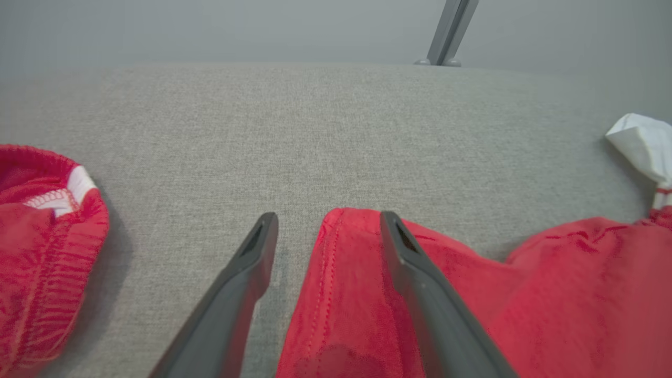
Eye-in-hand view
The image puts the red shorts near (48, 262) at a depth of 9.0 centimeters.
Taking depth into account, the spot at (592, 27) and the red shorts near (48, 262) are 80.5 centimeters apart.
Depth-wise, of the spot at (518, 210) and the spot at (63, 303), the nearer is the spot at (63, 303).
From the viewpoint of this photo, the spot at (600, 175) is 17.7 centimeters away.
The distance from the camera to the spot at (592, 27) is 47.7 centimeters.
Between the spot at (580, 303) and the spot at (146, 179), the one that comes first in depth is the spot at (580, 303).
